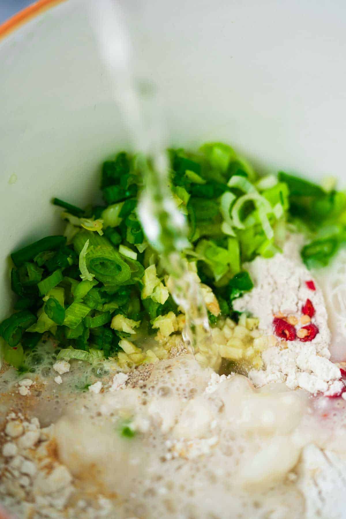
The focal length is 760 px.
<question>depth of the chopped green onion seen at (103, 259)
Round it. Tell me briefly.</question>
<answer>Its depth is about 25 cm.</answer>
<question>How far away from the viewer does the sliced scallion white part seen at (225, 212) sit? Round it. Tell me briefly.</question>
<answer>It's 27 cm away.</answer>
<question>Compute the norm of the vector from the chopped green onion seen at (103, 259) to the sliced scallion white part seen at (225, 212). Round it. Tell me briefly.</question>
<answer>~5 cm</answer>
